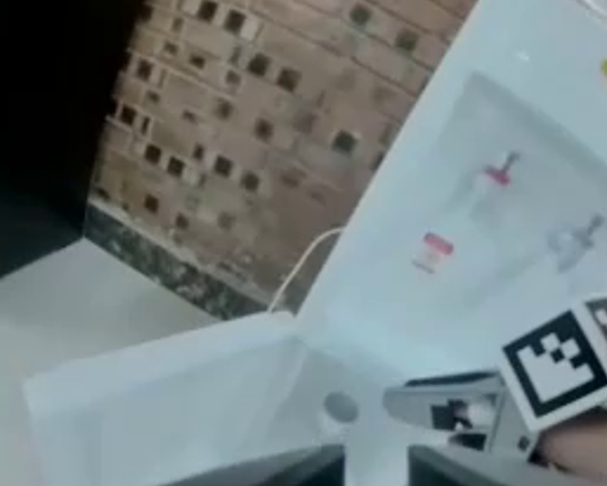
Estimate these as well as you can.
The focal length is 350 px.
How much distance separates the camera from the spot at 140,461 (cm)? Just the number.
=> 36.8
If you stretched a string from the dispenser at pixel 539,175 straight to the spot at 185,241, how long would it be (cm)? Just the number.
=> 82.3
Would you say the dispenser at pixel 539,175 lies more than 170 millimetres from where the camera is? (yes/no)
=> yes
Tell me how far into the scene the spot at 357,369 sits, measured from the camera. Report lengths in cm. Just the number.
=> 41.2
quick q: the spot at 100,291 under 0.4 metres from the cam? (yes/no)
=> no
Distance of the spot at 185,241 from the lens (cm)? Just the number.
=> 91.9
